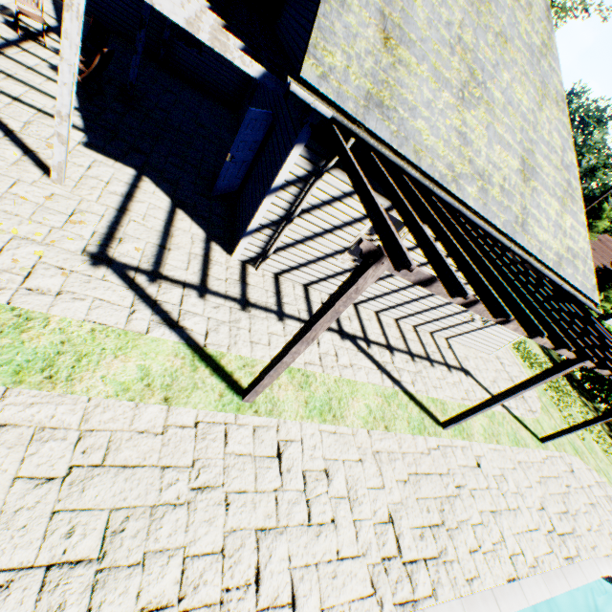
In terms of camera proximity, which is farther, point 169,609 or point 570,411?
point 570,411

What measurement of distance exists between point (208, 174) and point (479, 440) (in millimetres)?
9659

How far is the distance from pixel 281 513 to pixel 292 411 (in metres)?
1.40

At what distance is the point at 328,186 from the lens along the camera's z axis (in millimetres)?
5629

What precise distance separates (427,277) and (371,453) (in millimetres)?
3508

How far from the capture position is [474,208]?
6.13m

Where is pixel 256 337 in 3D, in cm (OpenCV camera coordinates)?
(-88, 56, 547)

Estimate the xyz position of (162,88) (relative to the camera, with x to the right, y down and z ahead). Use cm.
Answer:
(-479, -725, 1020)

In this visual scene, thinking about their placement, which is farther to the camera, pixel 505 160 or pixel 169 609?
pixel 505 160

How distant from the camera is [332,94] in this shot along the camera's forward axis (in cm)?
439

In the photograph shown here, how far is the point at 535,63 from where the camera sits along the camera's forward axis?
752cm

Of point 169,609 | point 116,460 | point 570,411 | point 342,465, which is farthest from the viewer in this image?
point 570,411

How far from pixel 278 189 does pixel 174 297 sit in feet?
8.63

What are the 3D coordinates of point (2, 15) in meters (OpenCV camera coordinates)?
(-7.50, -7.17, 7.55)

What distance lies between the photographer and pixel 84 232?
4.84 m

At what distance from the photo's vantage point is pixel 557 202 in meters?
8.01

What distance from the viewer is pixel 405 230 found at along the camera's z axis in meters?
6.74

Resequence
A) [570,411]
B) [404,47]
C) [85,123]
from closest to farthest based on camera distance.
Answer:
[404,47], [85,123], [570,411]

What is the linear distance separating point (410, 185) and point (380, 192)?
0.71 metres

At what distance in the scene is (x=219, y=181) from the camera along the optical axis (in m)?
7.41

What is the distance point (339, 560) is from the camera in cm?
385

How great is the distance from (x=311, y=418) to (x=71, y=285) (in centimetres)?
401
